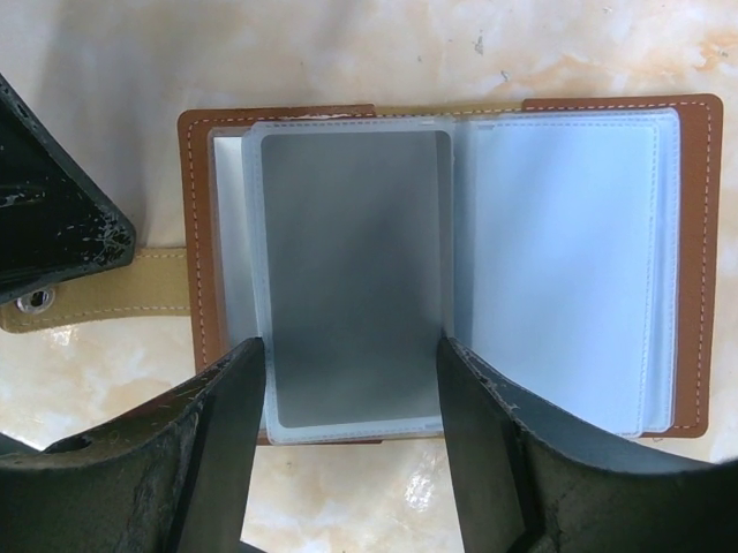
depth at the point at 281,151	13.7 centimetres
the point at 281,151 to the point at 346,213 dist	2.5 centimetres
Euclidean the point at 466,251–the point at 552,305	3.1 centimetres
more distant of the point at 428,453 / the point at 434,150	the point at 428,453
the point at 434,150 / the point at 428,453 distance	9.7 centimetres
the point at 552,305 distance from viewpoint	14.8 centimetres
